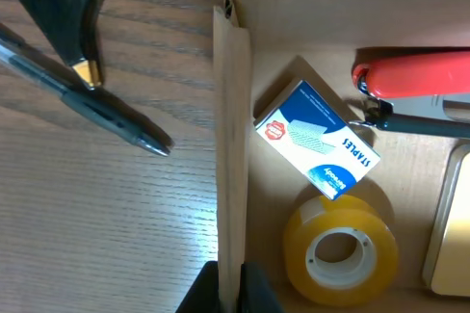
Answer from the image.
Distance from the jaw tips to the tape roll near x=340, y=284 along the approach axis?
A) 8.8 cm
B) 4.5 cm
B)
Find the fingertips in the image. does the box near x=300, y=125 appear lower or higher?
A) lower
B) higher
B)
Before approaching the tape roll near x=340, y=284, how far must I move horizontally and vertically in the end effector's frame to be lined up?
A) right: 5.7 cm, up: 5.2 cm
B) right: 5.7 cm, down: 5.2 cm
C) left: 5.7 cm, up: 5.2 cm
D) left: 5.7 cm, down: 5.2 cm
B)
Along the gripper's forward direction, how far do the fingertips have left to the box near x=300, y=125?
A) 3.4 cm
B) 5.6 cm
B)
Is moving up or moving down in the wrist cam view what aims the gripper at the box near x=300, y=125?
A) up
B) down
A)
